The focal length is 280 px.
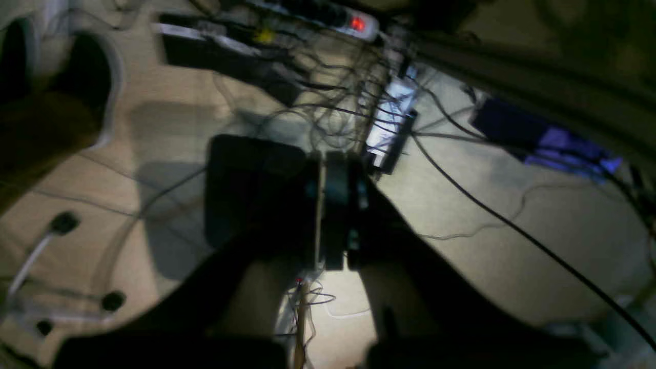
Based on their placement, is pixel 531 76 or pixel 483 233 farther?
pixel 483 233

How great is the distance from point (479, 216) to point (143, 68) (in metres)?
1.210

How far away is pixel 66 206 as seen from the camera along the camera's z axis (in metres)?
0.900

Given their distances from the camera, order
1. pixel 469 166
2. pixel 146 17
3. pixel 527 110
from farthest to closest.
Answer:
pixel 469 166 > pixel 146 17 > pixel 527 110

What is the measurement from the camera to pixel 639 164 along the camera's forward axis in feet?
0.632

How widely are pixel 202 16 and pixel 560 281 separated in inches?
68.60

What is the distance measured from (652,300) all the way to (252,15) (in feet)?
6.986

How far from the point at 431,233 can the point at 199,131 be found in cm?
92.3

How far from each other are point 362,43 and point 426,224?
71.9 centimetres

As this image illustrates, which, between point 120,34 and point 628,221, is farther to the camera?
point 628,221

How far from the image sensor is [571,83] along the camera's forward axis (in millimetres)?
253

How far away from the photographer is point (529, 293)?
1346mm

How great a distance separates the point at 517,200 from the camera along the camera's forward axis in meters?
1.079

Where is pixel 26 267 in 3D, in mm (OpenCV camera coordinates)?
(-1154, 302, 1022)

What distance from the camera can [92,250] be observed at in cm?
100.4

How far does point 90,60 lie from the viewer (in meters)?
0.653

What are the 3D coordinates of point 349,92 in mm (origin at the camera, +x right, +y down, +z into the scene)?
(44, -259, 760)

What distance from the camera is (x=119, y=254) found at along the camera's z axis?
1.024 meters

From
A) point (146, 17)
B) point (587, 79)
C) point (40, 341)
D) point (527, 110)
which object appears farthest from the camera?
point (40, 341)

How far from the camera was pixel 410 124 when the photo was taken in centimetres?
79.0

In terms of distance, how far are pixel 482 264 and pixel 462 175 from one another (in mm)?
493

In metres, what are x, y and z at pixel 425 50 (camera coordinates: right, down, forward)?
(0.182, -0.273, 0.553)

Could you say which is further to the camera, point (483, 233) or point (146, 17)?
point (483, 233)
